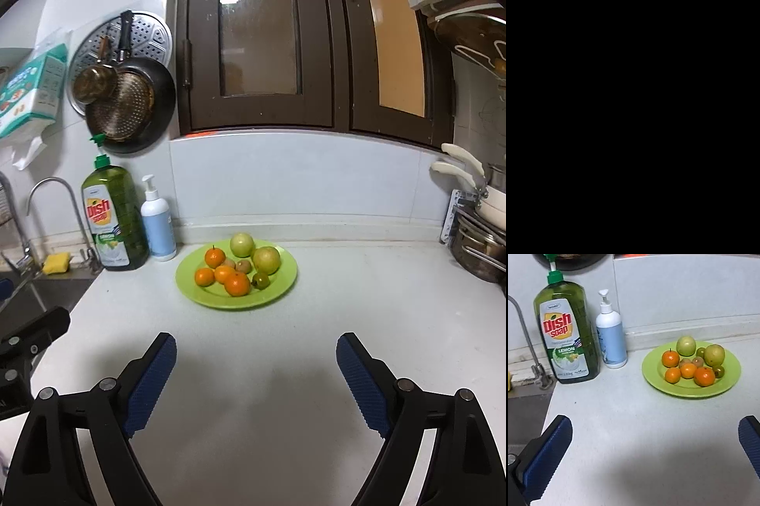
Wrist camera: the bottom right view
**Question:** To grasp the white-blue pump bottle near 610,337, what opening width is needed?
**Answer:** 5.8 cm

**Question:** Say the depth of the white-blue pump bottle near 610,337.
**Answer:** 44.2 cm

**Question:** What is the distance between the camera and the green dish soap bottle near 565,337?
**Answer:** 38.4 cm

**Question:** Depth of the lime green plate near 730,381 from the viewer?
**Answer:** 39.2 cm

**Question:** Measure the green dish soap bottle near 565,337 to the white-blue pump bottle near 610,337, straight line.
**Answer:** 10.1 cm

